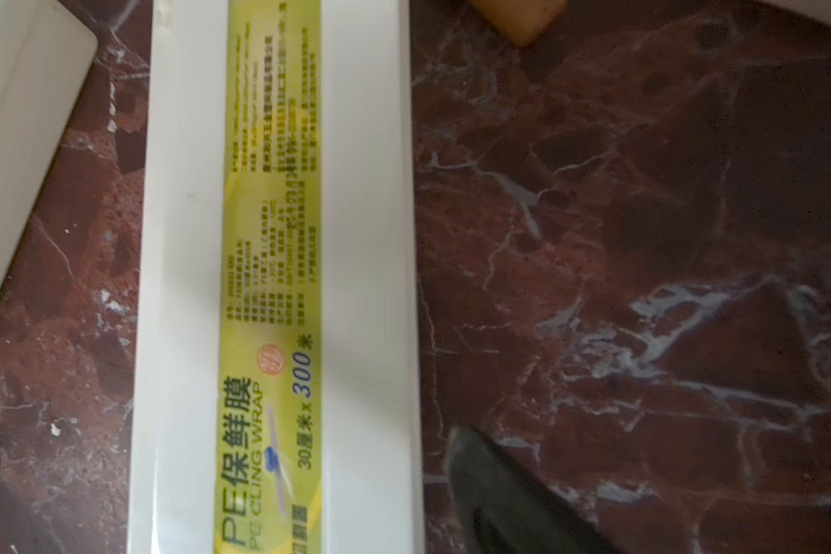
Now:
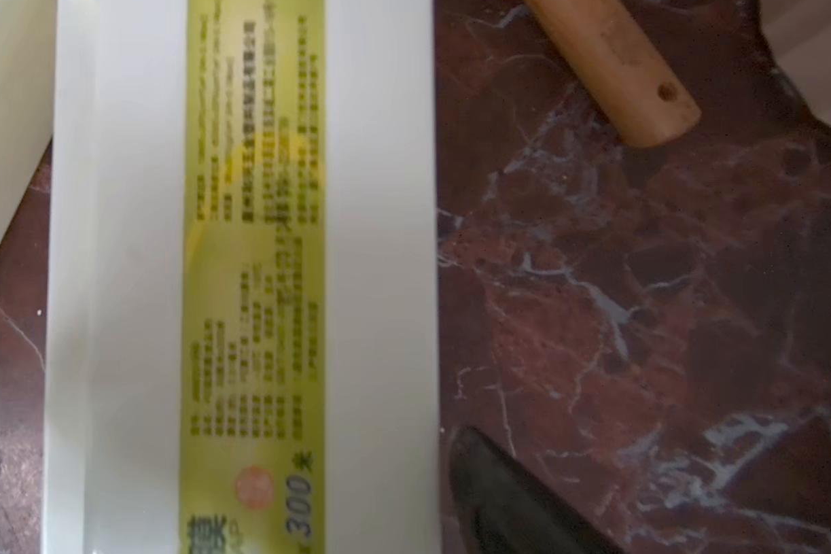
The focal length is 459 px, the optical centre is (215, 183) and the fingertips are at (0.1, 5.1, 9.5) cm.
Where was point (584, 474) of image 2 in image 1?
[503, 345]
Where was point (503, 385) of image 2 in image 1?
[421, 268]
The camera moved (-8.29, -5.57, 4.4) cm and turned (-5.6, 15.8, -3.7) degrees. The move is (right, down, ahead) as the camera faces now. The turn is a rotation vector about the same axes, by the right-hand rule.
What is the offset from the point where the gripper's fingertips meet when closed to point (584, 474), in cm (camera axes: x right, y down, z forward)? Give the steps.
Same point in image 1: (503, 345)
Lens distortion: small
With the camera's turn undone = (503, 345) rotated by (5.6, -15.8, 3.7) degrees = (336, 293)
Disparity in x = 336 - 584 = -248 px
Pixels from centre = 336 - 215 = 121 px
Depth = (focal length × move right - pixels from centre × move ahead) / disparity = (459 × (-8.29) - 121 × 4.4) / (-248) = (-3805.11 - 532.4) / (-248) = -4337.51 / (-248) = 17.5 cm
Right of the camera ≈ 14.2 cm
Down from the camera ≈ 10.4 cm
From the fingertips = (right, down, depth) - fingertips = (14.2, 10.4, 17.5) - (0.1, 5.1, 9.5) = (14.1, 5.3, 8.0) cm
Between the fingers? no
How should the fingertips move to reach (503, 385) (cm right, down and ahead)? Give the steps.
Same point in image 1: (421, 268)
Lens distortion: small
With the camera's turn undone = (421, 268) rotated by (5.6, -15.8, 3.7) degrees = (277, 225)
Disparity in x = 277 - 503 = -226 px
Pixels from centre = 277 - 215 = 62 px
Depth = (focal length × move right - pixels from centre × move ahead) / disparity = (459 × (-8.29) - 62 × 4.4) / (-226) = (-3805.11 - 272.8) / (-226) = -4077.91 / (-226) = 18.0 cm
Right of the camera ≈ 11.3 cm
Down from the camera ≈ 7.5 cm
From the fingertips = (right, down, depth) - fingertips = (11.3, 7.5, 18.0) - (0.1, 5.1, 9.5) = (11.2, 2.4, 8.5) cm
Between the fingers? no
